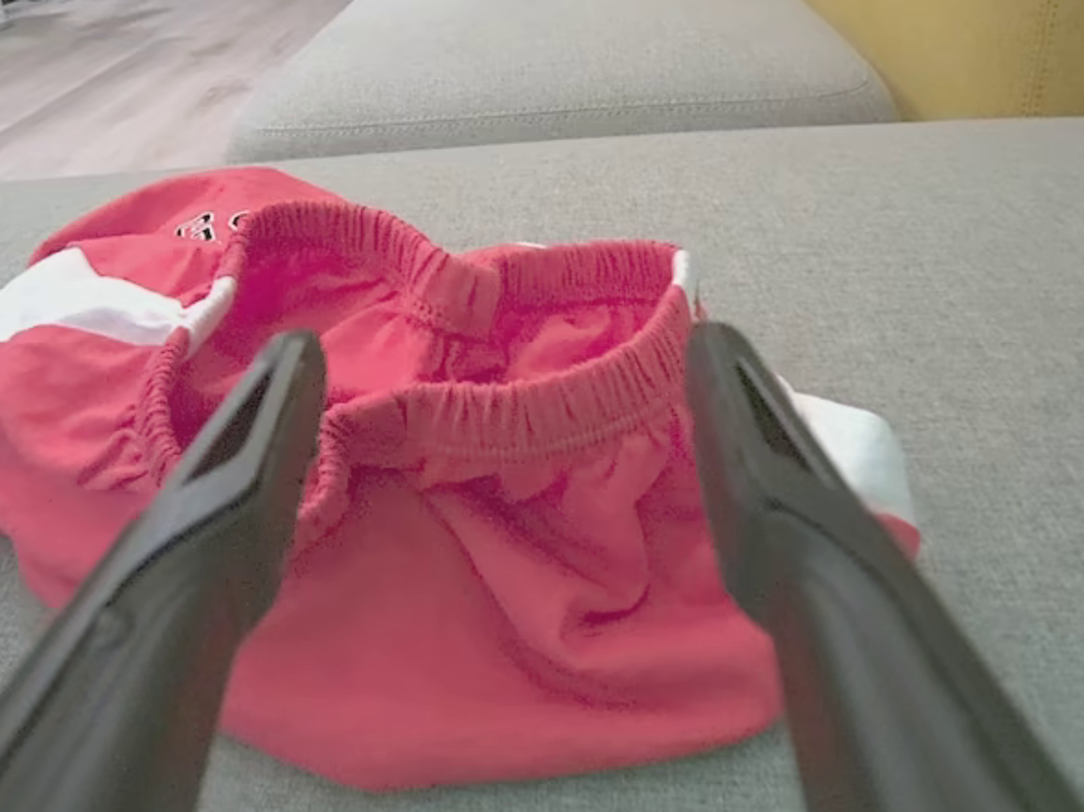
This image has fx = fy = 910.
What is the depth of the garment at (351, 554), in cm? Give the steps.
True span ≈ 13.3 cm
Endpoints: (325, 194), (369, 787)
Span in the image = √((369 - 325)² + (787 - 194)²) = 595 px
Depth = focal length · true span / span in the image = 910 · 13.3 / 595 = 20.3 cm
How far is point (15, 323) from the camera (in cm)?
25.0
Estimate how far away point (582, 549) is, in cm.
20.0
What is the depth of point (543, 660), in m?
0.19
